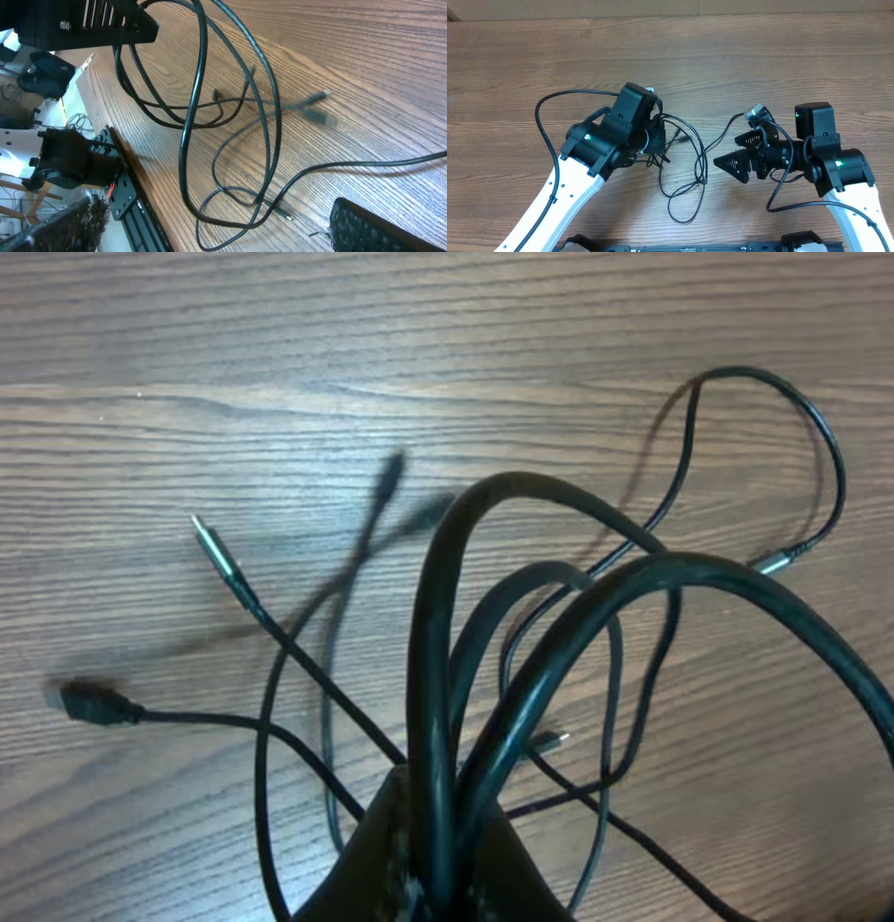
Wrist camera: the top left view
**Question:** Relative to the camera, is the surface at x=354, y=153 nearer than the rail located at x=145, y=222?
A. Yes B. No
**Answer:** A

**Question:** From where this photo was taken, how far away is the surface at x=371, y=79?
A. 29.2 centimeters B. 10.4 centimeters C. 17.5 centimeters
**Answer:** A

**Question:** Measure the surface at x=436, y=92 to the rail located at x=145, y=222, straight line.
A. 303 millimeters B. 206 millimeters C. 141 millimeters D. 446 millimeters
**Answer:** D

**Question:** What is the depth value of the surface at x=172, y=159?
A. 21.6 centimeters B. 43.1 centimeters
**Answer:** B

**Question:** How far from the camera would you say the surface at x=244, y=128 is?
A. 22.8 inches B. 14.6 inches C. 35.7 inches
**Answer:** B

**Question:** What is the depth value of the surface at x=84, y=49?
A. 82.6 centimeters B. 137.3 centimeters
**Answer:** A

